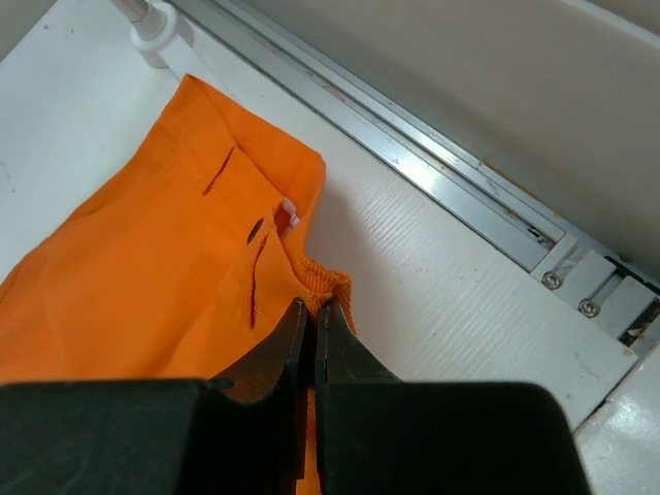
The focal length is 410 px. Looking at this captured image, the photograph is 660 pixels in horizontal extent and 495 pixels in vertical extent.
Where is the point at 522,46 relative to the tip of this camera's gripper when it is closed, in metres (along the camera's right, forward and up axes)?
(0.102, 0.057, 0.123)

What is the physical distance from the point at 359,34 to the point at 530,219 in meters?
0.194

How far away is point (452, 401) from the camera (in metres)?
0.032

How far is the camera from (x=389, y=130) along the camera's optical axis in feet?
1.153

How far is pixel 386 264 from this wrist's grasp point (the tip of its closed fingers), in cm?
17.2

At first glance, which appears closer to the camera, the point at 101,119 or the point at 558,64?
the point at 558,64

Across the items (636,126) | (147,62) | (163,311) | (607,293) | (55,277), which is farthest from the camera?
(147,62)

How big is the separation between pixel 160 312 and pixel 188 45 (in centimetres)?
25.7

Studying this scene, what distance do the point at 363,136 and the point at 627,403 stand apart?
0.878 feet

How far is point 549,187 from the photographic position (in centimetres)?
29.2

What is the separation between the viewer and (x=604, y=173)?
0.238 metres

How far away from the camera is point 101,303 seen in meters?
0.349

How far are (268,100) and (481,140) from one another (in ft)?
0.635

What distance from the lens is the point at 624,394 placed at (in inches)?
9.96

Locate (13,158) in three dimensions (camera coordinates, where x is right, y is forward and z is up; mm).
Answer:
(-354, 449, 103)

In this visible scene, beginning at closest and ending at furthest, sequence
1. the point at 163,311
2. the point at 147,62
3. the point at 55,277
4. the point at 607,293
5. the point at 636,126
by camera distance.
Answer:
the point at 636,126, the point at 607,293, the point at 163,311, the point at 55,277, the point at 147,62

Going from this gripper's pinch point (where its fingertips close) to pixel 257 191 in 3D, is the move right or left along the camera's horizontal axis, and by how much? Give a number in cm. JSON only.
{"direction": "left", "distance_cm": 5.5}

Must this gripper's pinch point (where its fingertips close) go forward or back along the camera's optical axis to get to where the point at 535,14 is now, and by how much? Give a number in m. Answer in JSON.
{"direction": "forward", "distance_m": 0.034}

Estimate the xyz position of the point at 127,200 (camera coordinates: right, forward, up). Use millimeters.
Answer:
(-192, 379, 47)

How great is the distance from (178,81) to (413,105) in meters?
0.240

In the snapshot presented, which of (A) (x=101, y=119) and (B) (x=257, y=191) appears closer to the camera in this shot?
(B) (x=257, y=191)

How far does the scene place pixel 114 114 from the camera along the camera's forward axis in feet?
1.390

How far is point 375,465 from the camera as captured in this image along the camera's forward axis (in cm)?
2.9

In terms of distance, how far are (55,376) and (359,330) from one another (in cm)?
25.7

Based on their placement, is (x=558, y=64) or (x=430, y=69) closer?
(x=558, y=64)

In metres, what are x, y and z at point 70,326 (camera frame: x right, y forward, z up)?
(-0.224, 0.346, -0.065)

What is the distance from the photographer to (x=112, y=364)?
1.062 feet
